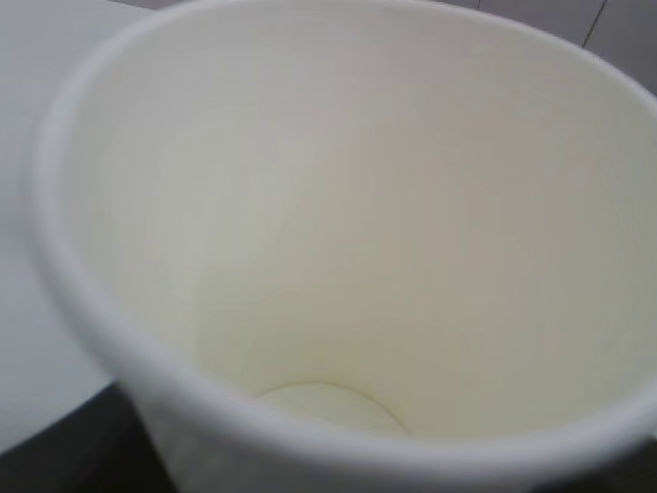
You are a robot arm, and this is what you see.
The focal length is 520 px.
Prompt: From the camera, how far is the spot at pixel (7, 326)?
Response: 22.2 cm

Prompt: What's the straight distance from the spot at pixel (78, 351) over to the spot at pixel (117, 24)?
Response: 35.3 cm

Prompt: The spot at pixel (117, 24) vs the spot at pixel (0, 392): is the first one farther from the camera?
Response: yes

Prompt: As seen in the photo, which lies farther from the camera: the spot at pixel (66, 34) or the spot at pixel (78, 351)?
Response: the spot at pixel (66, 34)

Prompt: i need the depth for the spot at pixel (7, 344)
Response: 21.6 cm

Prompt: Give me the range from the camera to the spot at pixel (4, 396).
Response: 20.0 cm

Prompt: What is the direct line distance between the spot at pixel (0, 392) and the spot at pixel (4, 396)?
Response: 0.3 cm

